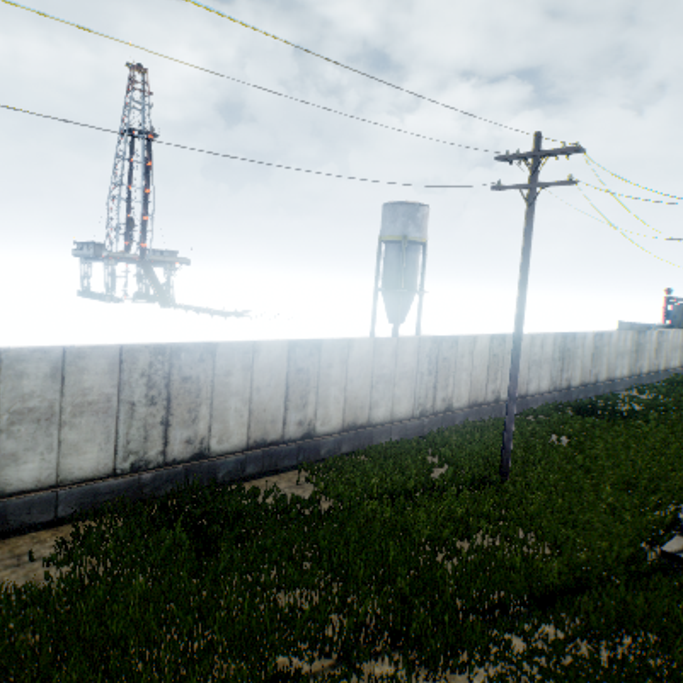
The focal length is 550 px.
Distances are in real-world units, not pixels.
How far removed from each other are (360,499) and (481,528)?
110 inches

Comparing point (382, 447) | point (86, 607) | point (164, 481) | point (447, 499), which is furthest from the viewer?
point (382, 447)

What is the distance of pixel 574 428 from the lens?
2325 cm

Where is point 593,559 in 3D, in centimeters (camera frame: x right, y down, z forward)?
(519, 454, 1233)

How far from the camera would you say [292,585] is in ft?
32.3

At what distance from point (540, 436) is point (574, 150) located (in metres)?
11.6

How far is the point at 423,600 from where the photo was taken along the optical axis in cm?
994

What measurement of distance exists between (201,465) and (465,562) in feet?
21.1

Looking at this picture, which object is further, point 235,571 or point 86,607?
point 235,571

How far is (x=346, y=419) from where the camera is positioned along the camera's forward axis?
57.0 feet

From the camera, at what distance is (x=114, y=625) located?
8.01 metres

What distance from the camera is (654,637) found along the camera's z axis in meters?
10.0

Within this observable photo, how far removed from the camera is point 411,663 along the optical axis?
26.3 ft

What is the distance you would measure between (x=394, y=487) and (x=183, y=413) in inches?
231

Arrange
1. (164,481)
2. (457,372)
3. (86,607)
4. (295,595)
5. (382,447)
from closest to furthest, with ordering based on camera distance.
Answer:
(86,607)
(295,595)
(164,481)
(382,447)
(457,372)

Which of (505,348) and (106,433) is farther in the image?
(505,348)

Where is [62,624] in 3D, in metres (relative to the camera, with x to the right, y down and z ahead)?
(-3.94, 3.95, 7.56)

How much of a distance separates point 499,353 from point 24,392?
738 inches

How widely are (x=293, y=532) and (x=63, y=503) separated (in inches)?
191

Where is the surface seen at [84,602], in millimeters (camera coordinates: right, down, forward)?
(-4155, 4173, 8666)

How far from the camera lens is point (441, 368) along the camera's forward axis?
68.6 feet

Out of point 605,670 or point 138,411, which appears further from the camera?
point 138,411

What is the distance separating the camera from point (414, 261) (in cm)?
4840
